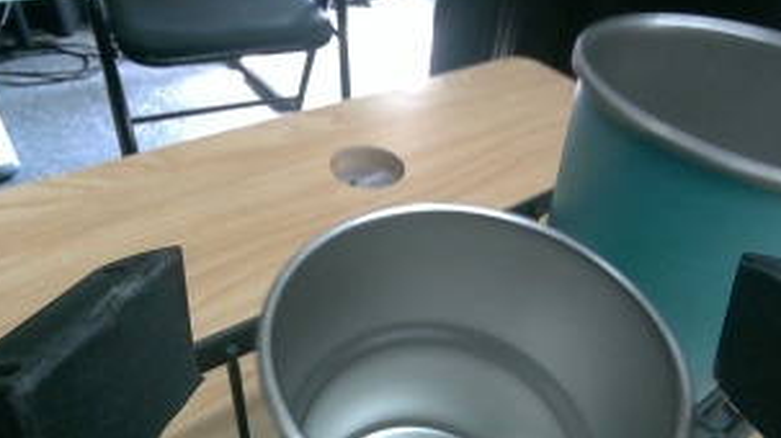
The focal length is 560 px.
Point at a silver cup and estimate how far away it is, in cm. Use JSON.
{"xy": [509, 313], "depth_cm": 14.3}
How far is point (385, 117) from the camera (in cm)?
42.6
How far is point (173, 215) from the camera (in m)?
0.316
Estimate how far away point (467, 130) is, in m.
0.426
